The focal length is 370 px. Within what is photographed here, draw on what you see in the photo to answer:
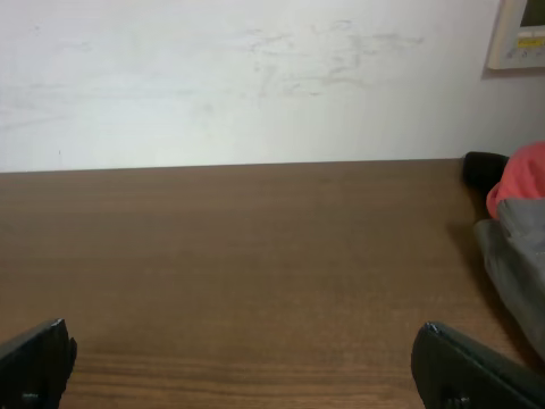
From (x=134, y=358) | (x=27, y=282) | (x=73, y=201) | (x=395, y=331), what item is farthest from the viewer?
(x=73, y=201)

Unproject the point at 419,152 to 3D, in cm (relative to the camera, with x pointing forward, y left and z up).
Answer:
(63.2, -24.2, 8.6)

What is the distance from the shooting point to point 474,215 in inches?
18.87

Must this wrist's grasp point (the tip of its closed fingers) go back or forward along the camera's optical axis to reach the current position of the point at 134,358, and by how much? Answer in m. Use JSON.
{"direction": "forward", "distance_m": 0.195}

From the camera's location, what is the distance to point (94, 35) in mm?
523

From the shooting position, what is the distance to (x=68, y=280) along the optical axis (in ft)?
1.220

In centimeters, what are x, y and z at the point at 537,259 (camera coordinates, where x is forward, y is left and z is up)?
(32.2, -21.9, -4.6)

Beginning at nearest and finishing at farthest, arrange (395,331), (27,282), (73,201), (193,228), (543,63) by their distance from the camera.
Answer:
1. (395,331)
2. (27,282)
3. (193,228)
4. (73,201)
5. (543,63)

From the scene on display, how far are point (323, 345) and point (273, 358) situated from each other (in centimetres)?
4.3

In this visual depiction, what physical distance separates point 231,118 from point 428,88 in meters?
0.308

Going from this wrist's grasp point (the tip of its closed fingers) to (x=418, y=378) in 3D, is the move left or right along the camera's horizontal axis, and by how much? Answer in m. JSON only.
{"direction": "right", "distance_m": 0.045}

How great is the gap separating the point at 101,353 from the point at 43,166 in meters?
0.460

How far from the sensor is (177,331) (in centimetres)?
31.5

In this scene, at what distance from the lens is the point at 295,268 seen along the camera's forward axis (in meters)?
0.389

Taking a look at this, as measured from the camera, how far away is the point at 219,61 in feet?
1.800

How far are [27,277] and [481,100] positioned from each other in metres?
0.671

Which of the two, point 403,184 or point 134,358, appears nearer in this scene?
point 134,358

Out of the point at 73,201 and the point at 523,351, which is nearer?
the point at 523,351

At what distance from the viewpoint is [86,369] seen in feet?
0.917

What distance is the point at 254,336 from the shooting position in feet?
1.020

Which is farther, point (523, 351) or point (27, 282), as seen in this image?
point (27, 282)

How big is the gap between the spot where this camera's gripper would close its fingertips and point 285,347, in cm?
22.4

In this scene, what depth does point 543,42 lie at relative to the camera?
0.552 m

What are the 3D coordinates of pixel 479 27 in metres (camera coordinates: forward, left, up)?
(0.544, -0.293, 0.251)

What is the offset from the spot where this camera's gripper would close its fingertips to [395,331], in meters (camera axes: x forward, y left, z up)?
(0.224, -0.111, -0.072)

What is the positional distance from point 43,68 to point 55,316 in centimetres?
41.1

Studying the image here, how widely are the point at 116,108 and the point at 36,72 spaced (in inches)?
5.13
